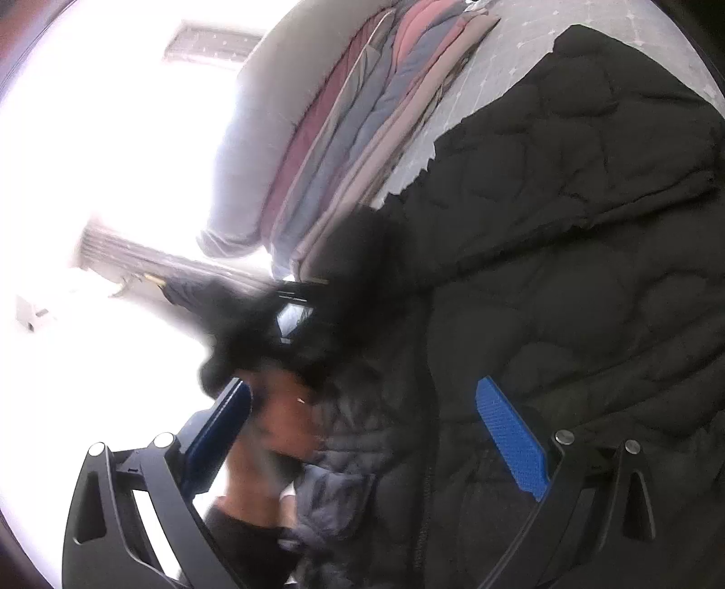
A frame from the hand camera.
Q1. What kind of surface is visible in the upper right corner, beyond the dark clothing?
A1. It is a light grey or whitish surface with a speckled pattern.

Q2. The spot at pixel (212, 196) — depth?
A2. 0.574 metres

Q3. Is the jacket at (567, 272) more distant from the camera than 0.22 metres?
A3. no

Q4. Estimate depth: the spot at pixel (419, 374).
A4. 0.249 metres

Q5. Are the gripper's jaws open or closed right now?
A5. They are open.

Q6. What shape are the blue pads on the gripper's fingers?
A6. They look like flat, elongated rectangles.

